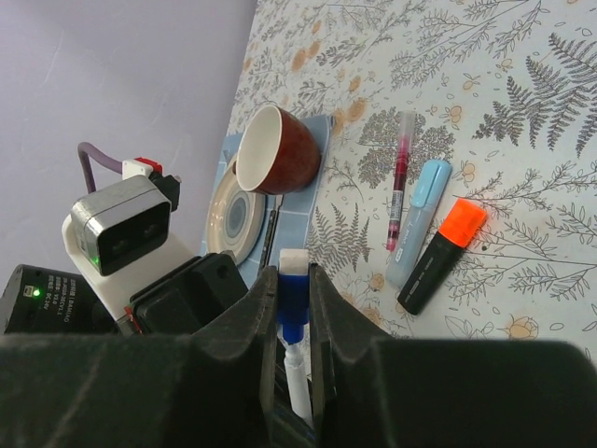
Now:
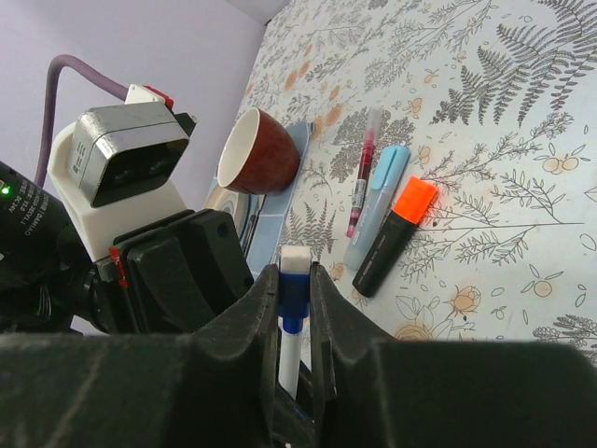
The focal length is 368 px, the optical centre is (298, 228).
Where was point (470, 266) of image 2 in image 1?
[526, 297]
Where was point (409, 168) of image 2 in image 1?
[451, 184]
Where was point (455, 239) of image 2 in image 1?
[508, 267]
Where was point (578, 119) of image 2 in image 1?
out of view
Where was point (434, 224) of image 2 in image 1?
[483, 248]
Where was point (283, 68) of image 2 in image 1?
[287, 44]
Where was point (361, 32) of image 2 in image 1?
[381, 15]
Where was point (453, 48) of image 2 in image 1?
[497, 53]
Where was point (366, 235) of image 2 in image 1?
[410, 253]
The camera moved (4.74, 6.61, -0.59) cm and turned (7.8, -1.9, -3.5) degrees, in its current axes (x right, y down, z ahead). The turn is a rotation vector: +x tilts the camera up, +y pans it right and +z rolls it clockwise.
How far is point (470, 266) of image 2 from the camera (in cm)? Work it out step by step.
Match in image 1: (526, 297)
Lens distortion: small
Corrected for the turn = (526, 297) rotated by (-7.8, 1.9, 3.5) degrees = (546, 368)
Parallax in y = 368 - 266 = 102 px
Pixels from centre = 368 - 228 = 140 px
Depth = (focal length * move down - pixels from centre * move ahead) / parallax = (368 * 6.61 - 140 * (-0.59)) / 102 = (2432.48 - (-82.6)) / 102 = 2515.08 / 102 = 24.7 cm
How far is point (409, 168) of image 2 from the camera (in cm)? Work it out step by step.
Match in image 1: (451, 184)
Lens distortion: small
Corrected for the turn = (451, 184) rotated by (-7.8, 1.9, 3.5) degrees = (466, 244)
Parallax in y = 244 - 168 = 76 px
Pixels from centre = 244 - 228 = 16 px
Depth = (focal length * move down - pixels from centre * move ahead) / parallax = (368 * 6.61 - 16 * (-0.59)) / 76 = (2432.48 - (-9.44)) / 76 = 2441.92 / 76 = 32.1 cm
